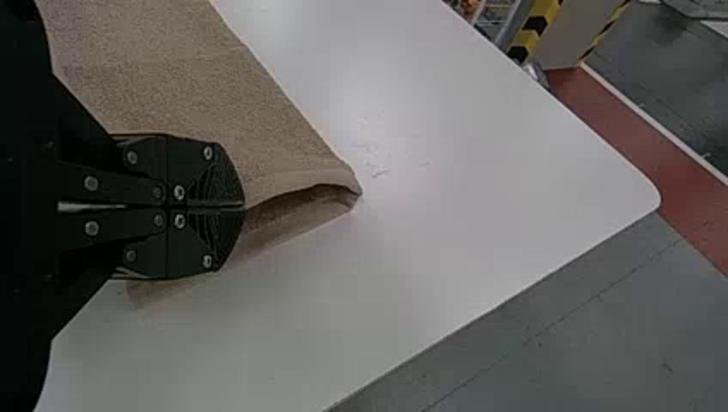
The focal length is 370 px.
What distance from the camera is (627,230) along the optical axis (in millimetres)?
1672

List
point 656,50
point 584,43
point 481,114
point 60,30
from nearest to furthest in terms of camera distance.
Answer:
point 60,30 → point 481,114 → point 584,43 → point 656,50

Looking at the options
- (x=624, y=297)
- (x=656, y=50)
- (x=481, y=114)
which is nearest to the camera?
(x=481, y=114)

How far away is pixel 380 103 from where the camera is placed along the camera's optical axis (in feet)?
1.24

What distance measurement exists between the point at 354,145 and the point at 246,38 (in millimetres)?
176

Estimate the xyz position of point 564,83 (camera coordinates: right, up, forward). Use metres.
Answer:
(1.331, 0.831, 2.537)

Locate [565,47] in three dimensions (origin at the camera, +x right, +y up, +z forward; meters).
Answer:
(1.309, 1.051, 2.470)

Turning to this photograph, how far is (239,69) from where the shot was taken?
0.33 m

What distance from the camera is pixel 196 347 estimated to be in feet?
0.65

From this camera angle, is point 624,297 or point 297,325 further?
point 624,297

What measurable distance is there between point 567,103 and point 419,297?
2.52m

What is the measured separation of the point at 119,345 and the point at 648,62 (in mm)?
4349

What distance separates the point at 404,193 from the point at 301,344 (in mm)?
148

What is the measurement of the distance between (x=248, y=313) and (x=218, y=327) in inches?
0.67

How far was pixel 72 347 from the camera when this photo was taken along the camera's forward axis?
0.598 feet

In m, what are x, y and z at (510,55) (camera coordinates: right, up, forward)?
(0.883, 0.931, 2.321)

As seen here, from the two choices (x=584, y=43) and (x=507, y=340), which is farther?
(x=584, y=43)

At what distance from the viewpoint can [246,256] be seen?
0.776 feet

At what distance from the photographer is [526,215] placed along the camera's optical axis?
1.091 feet

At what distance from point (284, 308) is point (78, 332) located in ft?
0.34

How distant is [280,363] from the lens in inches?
8.00

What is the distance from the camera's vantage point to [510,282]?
0.28 m

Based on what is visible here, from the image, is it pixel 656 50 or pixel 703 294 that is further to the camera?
pixel 656 50
